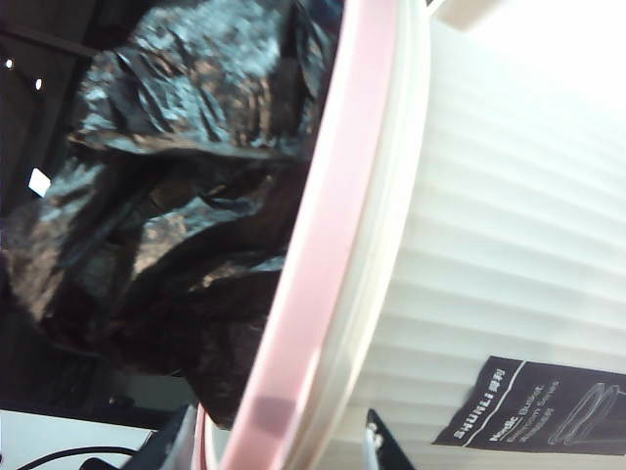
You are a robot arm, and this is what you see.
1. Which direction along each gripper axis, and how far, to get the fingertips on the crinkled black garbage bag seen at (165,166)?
left 0.038 m; up 0.029 m; forward 0.060 m
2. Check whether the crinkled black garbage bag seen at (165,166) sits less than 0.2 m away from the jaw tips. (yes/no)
yes
